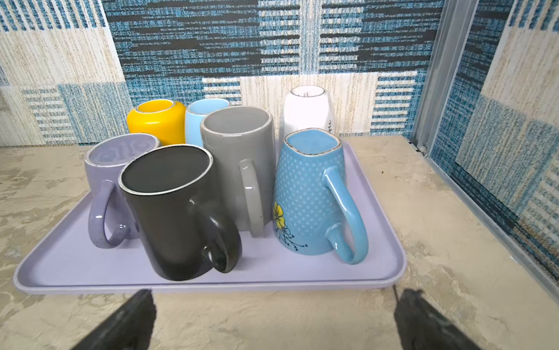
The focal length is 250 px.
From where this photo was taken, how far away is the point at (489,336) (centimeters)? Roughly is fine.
About 20 cm

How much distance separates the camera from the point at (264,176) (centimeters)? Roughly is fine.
About 26 cm

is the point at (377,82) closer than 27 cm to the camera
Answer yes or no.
No

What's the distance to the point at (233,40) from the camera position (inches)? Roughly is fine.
About 17 in

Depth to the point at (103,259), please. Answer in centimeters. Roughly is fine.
About 27 cm

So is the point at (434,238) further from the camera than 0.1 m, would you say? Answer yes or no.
Yes

